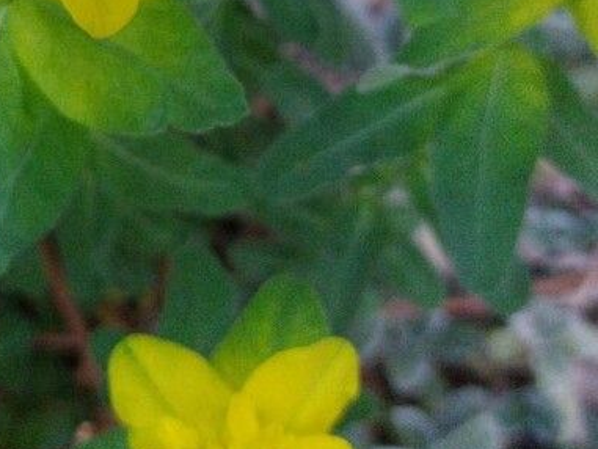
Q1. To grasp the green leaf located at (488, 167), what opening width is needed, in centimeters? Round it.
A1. roughly 1 cm

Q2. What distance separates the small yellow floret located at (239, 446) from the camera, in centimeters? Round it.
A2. It's roughly 18 cm from the lens.

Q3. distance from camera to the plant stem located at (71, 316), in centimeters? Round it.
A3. 26 cm from the camera.

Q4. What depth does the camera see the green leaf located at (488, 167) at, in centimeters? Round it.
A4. It's about 20 cm away.

